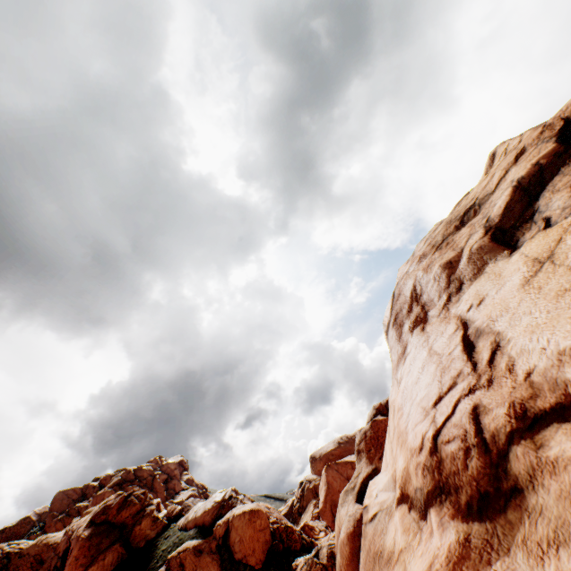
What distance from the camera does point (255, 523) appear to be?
102 ft

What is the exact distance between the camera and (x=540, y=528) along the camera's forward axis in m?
3.88

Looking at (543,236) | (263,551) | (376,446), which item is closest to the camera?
(543,236)

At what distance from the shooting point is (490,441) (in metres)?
4.89

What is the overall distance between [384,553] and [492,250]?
8.31 meters

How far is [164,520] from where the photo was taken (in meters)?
40.5

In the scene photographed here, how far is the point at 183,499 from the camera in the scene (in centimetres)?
7931

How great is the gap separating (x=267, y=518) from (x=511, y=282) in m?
37.7

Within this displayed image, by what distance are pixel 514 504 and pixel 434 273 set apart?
7.52 m

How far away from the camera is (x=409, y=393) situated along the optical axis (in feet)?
28.4

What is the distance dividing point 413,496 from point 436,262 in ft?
25.4

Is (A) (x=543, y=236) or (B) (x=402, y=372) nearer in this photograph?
(A) (x=543, y=236)

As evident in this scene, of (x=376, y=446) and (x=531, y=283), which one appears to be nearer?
(x=531, y=283)

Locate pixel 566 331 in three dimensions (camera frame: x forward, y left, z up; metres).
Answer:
(4.35, -4.26, -0.70)

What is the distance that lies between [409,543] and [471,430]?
2839 millimetres

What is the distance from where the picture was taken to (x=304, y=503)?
220 feet

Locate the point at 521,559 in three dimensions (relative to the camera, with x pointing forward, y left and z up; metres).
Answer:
(4.00, -3.28, -3.82)

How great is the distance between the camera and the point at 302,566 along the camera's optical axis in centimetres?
2662

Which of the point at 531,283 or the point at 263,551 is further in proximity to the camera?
the point at 263,551

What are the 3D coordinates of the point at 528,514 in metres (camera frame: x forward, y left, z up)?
(4.11, -3.47, -3.28)

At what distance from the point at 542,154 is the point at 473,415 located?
7659 mm

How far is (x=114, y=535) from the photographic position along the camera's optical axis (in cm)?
4042

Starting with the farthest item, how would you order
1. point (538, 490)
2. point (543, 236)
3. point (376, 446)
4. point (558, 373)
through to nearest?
point (376, 446) → point (543, 236) → point (558, 373) → point (538, 490)
